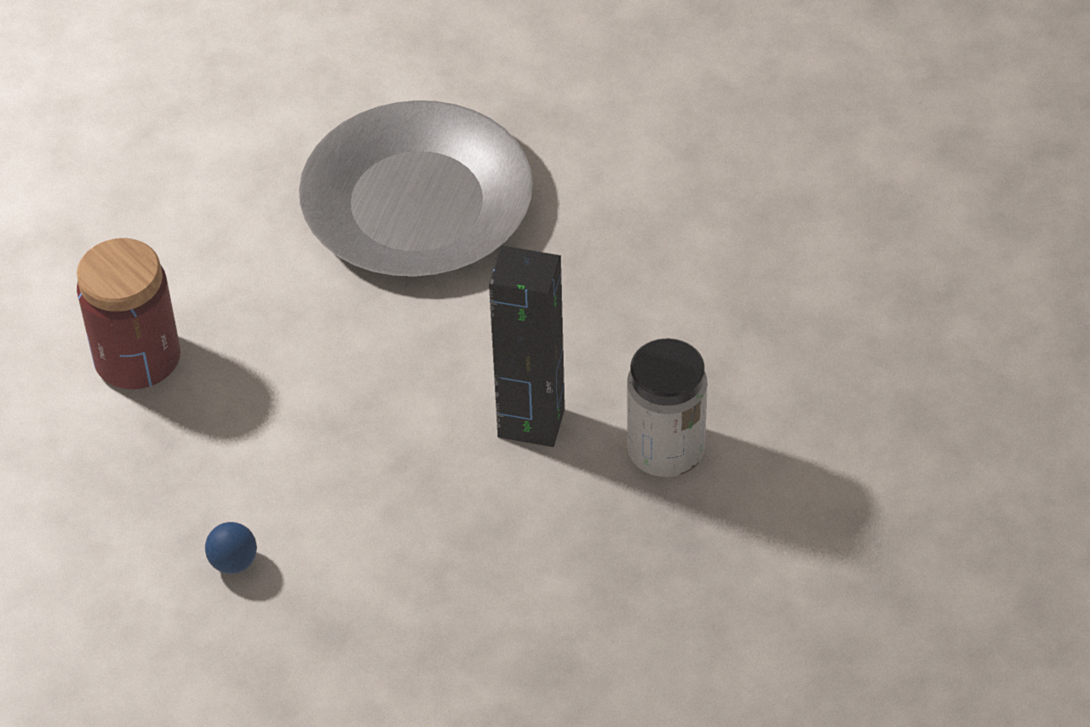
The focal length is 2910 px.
* **estimated 3D distance, pixel (714, 473) to the ball at (231, 547):** 0.38 m.
* **estimated 3D distance, the plate at (415, 188) to pixel (933, 543):** 0.54 m.
* **estimated 3D distance, the box at (527, 345) to pixel (550, 390):** 0.05 m.
* **estimated 3D distance, pixel (648, 204) to the jar at (128, 313):** 0.45 m.
* **estimated 3D distance, pixel (115, 12) to pixel (396, 143):** 0.30 m.
* **depth reading for the ball at (231, 547):** 2.17 m.
* **range to the box at (527, 345):** 2.17 m.
